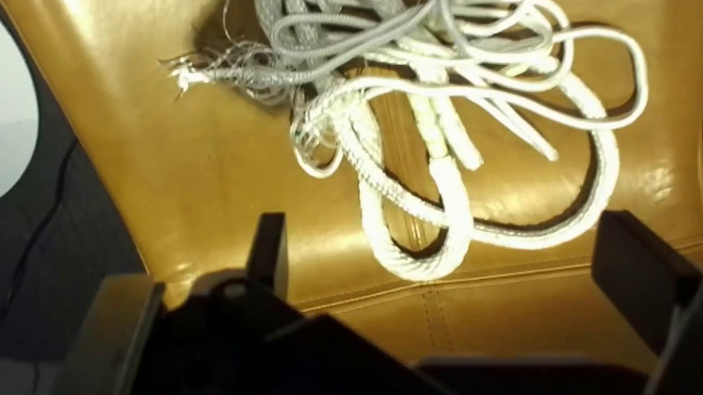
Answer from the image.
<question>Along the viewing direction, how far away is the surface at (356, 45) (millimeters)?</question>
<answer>Around 340 millimeters.</answer>
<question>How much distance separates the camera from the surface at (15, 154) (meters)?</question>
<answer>Roughly 1.172 meters from the viewpoint.</answer>
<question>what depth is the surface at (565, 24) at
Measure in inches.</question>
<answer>The surface at (565, 24) sits about 14.0 inches away.</answer>
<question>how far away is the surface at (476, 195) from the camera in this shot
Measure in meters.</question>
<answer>Roughly 0.427 meters.</answer>
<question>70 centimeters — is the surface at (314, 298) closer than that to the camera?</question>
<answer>Yes.</answer>
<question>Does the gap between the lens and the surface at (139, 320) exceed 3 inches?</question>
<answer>Yes.</answer>
